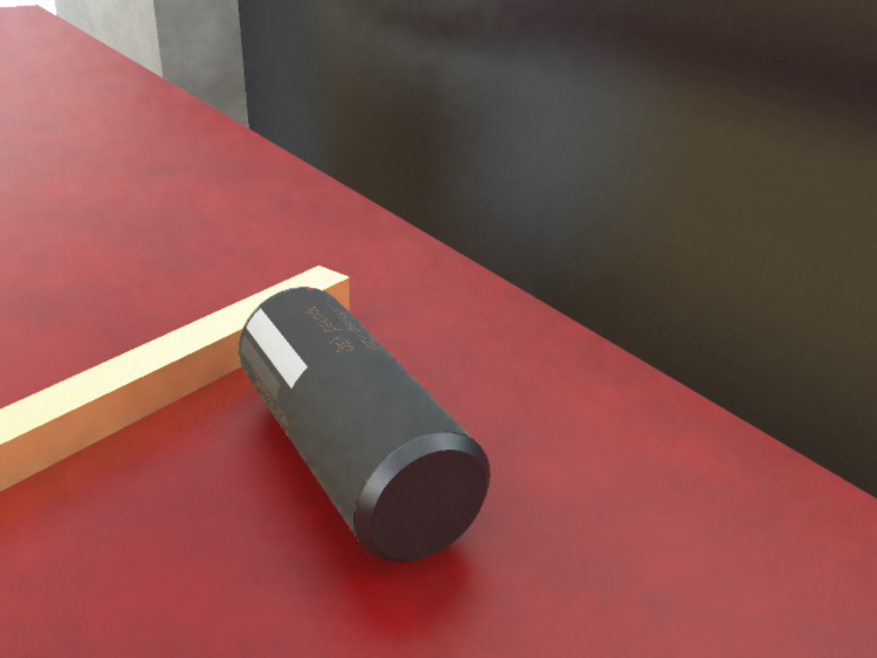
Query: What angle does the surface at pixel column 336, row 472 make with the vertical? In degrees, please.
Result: 17
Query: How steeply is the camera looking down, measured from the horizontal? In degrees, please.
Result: 29
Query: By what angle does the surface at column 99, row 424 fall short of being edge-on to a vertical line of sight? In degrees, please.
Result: 0
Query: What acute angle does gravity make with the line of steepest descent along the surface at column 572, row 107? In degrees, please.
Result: 0
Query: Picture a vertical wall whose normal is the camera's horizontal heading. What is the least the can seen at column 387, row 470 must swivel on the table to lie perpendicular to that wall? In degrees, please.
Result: 29
